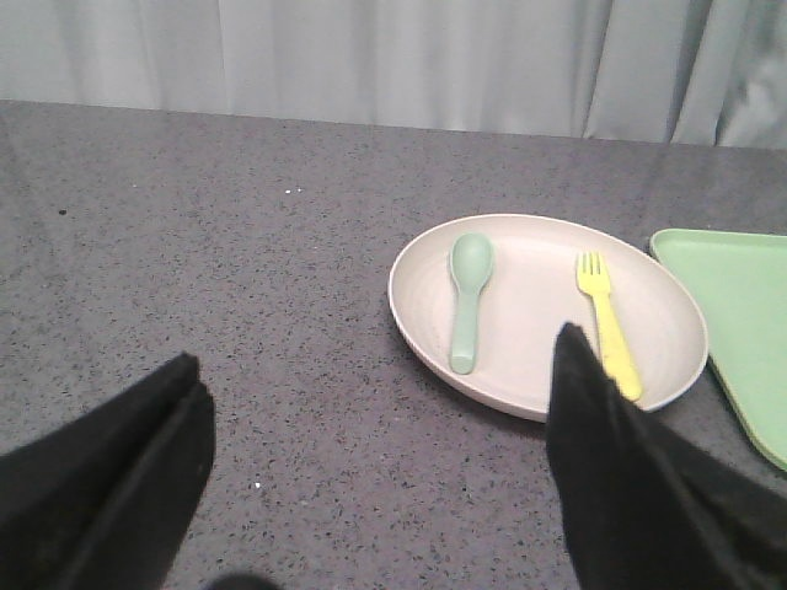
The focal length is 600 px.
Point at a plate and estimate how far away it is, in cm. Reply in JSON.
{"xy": [531, 295], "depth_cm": 48.1}
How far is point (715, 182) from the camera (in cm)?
66.3
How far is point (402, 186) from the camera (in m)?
0.62
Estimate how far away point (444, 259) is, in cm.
49.7
